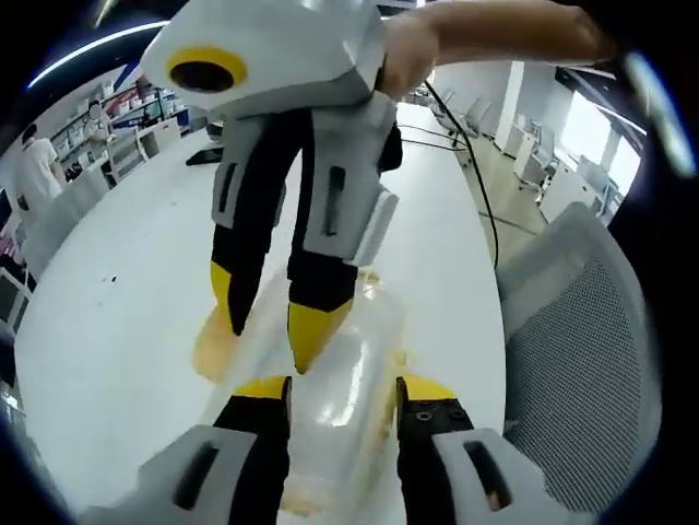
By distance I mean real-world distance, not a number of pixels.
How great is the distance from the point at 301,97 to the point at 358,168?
0.034 meters

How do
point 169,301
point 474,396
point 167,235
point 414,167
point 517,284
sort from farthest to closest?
point 414,167 > point 167,235 > point 517,284 > point 169,301 > point 474,396

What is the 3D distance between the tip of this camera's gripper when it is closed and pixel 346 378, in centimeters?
8.7

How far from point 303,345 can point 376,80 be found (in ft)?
0.387

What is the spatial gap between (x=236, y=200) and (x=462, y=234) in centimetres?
34.1

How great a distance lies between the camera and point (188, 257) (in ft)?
0.928

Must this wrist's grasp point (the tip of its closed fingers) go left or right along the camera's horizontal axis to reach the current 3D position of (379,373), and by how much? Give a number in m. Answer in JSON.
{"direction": "right", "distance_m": 0.034}

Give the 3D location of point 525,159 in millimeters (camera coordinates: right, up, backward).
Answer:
(2575, 1593, -2257)

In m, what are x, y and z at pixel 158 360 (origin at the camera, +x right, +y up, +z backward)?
(-0.211, -0.101, -0.182)

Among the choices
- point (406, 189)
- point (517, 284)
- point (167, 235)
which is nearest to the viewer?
point (517, 284)

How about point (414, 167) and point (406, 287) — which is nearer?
point (406, 287)

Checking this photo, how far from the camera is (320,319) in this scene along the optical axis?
96mm

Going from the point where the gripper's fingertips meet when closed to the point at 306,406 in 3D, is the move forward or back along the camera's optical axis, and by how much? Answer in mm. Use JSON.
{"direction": "forward", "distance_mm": 53}

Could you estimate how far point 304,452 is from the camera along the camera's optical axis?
0.488 ft

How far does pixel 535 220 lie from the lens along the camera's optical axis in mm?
1892

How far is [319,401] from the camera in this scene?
0.181 meters

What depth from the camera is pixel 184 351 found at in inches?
7.70

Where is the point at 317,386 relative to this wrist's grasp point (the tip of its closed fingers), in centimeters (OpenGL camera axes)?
(-2.3, -5.4, -6.6)

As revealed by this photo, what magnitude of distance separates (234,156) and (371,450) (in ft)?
0.757

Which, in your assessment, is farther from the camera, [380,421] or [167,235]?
[167,235]

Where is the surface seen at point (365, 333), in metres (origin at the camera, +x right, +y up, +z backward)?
(0.020, -0.063, -0.228)

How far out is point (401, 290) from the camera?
0.866ft

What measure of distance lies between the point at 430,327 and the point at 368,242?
0.611ft

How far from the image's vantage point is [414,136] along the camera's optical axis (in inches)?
26.65

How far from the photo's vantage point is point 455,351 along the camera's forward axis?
0.214 metres

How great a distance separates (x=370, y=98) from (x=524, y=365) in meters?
0.299

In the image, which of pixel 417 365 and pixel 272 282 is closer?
pixel 417 365
